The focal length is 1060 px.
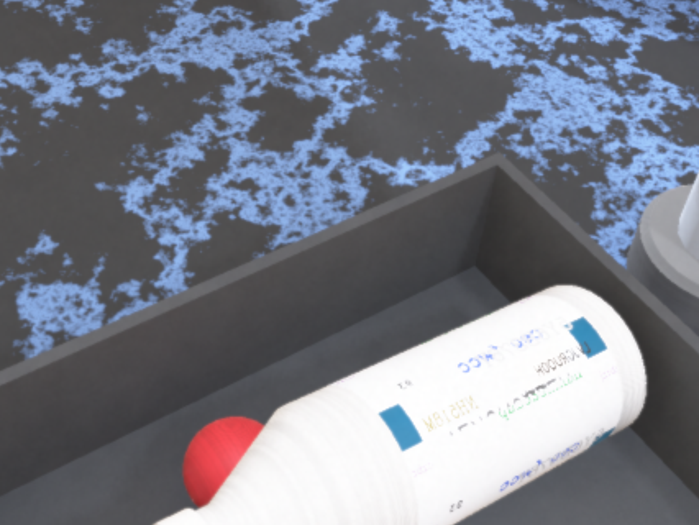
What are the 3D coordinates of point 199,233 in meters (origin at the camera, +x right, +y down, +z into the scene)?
(-0.080, -0.015, 0.565)

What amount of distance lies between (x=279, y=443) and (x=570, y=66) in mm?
388

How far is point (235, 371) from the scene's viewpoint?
0.492m

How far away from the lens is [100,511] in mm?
450

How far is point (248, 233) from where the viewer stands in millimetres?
567

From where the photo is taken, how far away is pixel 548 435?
42.0 cm

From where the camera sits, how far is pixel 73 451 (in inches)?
18.12

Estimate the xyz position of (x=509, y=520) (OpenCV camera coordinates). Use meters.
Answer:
(0.068, 0.110, 0.460)

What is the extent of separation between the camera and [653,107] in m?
0.657

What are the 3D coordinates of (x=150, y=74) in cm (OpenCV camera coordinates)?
(-12.3, -11.6, 65.1)

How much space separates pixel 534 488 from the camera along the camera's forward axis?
0.471 metres

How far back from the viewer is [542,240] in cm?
49.6

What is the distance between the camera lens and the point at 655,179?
614 mm

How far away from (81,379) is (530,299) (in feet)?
0.630
